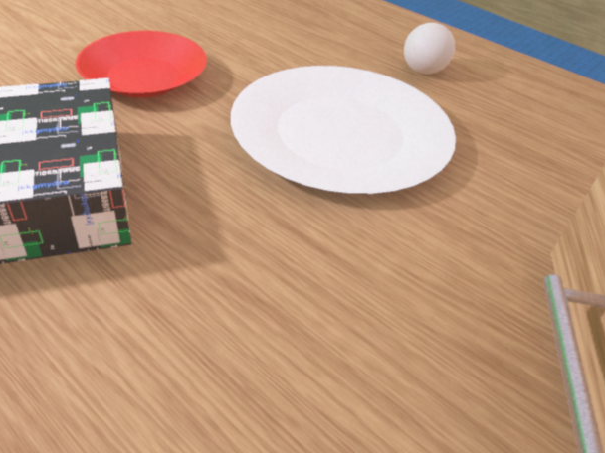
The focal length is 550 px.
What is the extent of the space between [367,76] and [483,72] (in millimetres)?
159

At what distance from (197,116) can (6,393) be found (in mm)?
328

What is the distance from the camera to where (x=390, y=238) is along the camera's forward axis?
463 millimetres

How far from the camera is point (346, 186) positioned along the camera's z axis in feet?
1.585

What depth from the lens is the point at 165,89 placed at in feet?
1.814

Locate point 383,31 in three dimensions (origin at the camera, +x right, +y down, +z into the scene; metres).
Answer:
(0.107, -0.260, 0.748)

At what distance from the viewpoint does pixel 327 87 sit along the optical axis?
61.2cm

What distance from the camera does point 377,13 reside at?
0.788 m

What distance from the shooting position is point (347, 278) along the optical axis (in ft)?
1.400

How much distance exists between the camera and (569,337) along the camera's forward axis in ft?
1.055

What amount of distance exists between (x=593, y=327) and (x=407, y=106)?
0.307m

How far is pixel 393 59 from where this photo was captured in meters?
0.692

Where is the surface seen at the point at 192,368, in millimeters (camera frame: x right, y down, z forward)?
(-71, 92, 357)

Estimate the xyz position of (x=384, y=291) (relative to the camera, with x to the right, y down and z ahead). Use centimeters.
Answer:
(6.1, 4.9, 42.1)

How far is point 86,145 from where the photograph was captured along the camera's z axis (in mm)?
416
